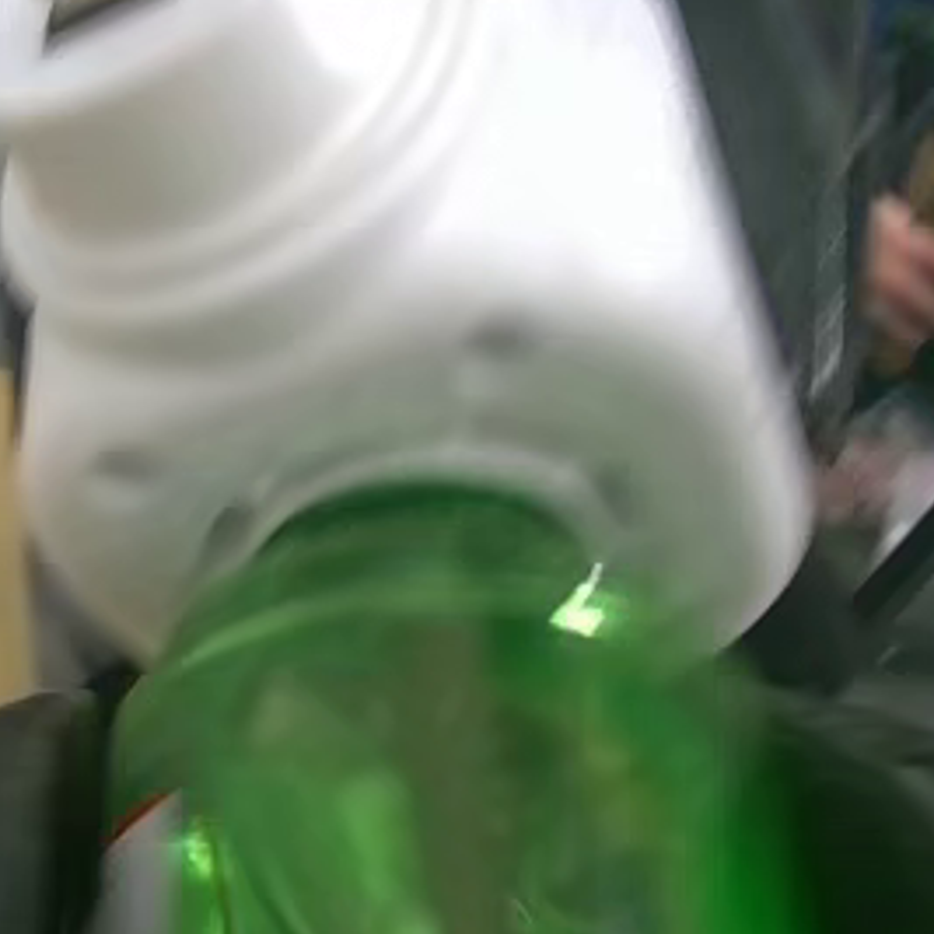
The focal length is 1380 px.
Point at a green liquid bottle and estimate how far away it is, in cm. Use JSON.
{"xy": [449, 869], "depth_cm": 7.3}
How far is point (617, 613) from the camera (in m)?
0.081
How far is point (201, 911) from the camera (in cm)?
7.7
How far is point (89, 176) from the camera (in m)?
0.083
